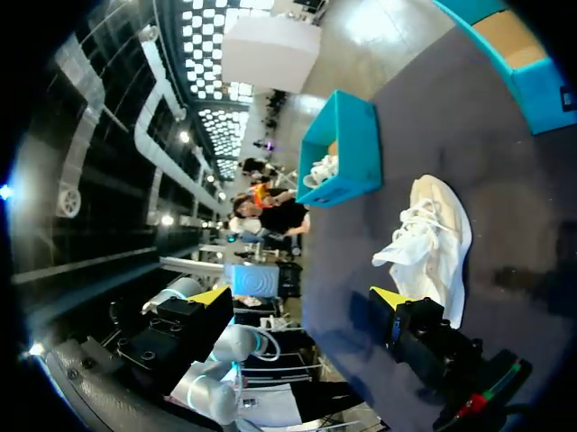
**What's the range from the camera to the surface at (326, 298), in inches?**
~28.6 inches

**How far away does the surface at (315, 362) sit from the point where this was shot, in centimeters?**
~230.9 centimeters

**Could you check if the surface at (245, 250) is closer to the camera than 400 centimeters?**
nope

